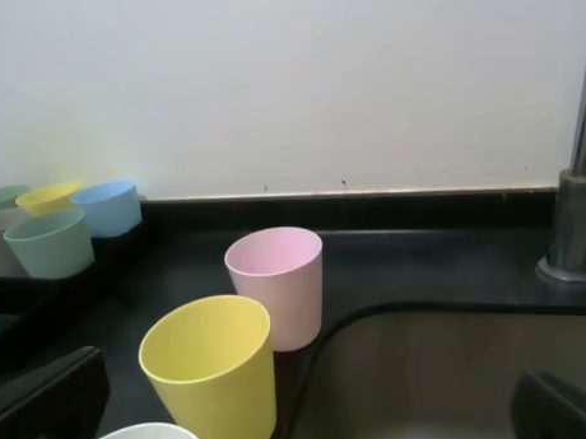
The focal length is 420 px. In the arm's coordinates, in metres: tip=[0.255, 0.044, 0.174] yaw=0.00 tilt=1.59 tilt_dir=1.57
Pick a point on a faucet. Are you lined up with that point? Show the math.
Faucet: at (585, 141)
Going straight down, the gripper lands: below the picture
Error right in the picture ~ 0.216 m
Error up in the picture ~ 0.267 m
Picture right, in the arm's axes = (cos(yaw), sin(yaw)) = (cos(0.00), sin(0.00)) = (1.000, 0.000)
Picture up, in the arm's axes = (-sin(yaw), cos(yaw)) = (0.000, 1.000)
Move = error right * picture right + error up * picture up = 0.216 * (1.000, 0.000) + 0.267 * (0.000, 1.000) = (0.216, 0.267) m
New position = tip + move = (0.255, 0.044) + (0.216, 0.267) = (0.471, 0.311) m
Distance to move = sqrt(0.216**2 + 0.267**2) = 0.343 m
Lined up (within 0.02 m)? 0.343 >= 0.02, so no
